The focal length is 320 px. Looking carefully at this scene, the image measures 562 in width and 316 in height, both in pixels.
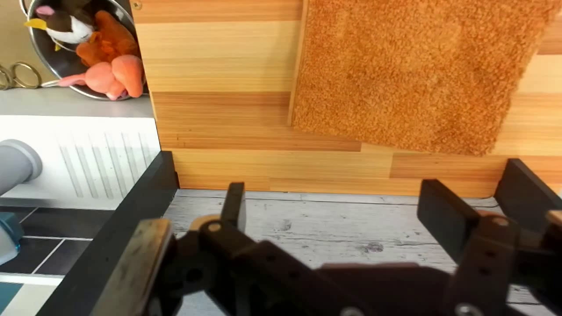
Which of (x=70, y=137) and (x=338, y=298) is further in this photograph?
(x=70, y=137)

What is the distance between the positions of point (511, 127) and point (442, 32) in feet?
0.41

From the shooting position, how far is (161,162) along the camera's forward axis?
320mm

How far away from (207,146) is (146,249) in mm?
235

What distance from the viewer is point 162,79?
298mm

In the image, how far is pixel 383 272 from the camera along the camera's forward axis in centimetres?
9.0

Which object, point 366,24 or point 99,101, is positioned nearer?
point 366,24

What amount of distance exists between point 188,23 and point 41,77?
0.26 m

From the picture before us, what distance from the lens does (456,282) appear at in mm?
78

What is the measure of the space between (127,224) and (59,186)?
0.17m

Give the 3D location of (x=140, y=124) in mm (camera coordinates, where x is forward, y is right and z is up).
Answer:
(323, -140, 34)

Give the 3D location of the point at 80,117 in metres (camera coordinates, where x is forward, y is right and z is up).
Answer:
(0.327, -0.203, 0.041)

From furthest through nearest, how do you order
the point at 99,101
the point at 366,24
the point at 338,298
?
the point at 99,101 > the point at 366,24 > the point at 338,298

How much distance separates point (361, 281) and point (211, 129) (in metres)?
0.26

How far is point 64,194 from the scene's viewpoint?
1.243ft

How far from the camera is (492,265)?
0.08 meters

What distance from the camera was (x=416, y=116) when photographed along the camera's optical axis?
0.920ft

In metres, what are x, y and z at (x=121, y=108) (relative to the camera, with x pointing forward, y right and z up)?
(0.337, -0.166, 0.052)

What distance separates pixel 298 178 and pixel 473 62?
0.19 m

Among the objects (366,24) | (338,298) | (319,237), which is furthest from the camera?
(319,237)

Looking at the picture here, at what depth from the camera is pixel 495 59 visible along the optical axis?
252 millimetres

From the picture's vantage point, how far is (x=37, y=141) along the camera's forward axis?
346 mm

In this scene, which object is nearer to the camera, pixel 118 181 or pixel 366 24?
pixel 366 24
